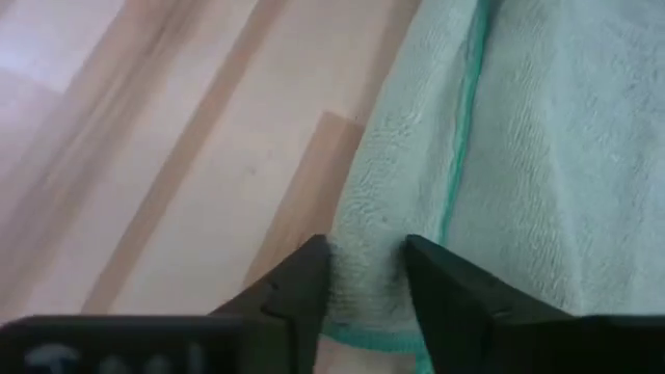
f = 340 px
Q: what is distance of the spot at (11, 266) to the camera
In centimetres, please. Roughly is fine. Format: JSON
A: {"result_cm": 11}
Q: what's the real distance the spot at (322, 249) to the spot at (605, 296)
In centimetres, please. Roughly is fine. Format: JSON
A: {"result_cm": 12}
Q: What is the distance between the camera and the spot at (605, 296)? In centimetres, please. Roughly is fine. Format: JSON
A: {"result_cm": 13}
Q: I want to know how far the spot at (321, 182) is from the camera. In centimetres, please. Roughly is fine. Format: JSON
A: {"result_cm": 13}
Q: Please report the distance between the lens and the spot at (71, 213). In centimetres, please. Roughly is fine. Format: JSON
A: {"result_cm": 11}
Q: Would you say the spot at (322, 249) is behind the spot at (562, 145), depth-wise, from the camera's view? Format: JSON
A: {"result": false}
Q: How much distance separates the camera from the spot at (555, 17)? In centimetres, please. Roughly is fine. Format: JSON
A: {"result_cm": 13}
